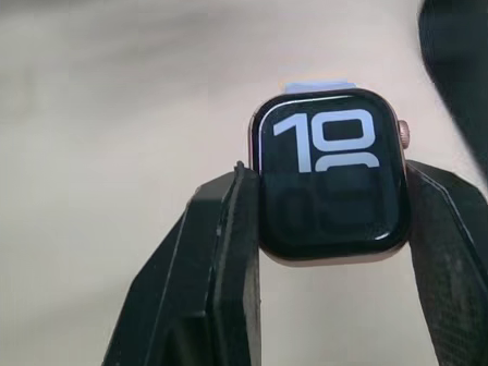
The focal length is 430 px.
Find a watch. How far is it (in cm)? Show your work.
Location: (329, 177)
Edges: (321, 90), (337, 258)
Apparent size = sqrt((337 - 321)**2 + (258 - 90)**2) = 169 px
Physical size ~ 3.9 cm
Distance = focal length * physical size / apparent size = 430 * 3.9 / 169 = 9.9 cm
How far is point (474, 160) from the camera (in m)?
0.206
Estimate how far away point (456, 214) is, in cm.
7.0
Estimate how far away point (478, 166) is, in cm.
20.4
